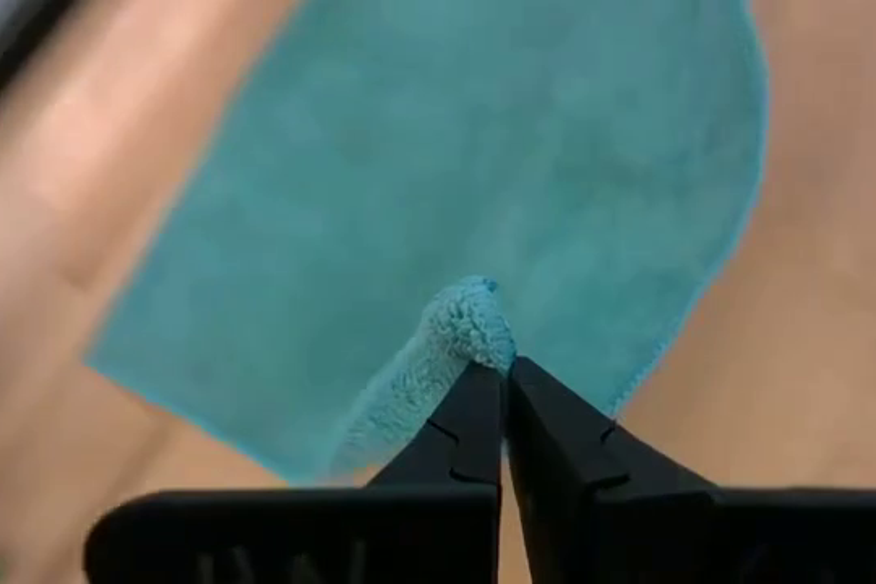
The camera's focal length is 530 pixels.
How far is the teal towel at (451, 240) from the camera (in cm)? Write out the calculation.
Actual size ≈ 28.3 cm
Endpoints: (156, 240), (734, 240)
Size in pixels = 734 - 156 = 578 px
Distance from the camera = focal length × actual size / size in pixels = 530 × 28.3 / 578 = 25.9 cm
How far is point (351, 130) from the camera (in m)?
0.270
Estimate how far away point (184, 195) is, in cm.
28.1
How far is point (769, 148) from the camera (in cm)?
23.3
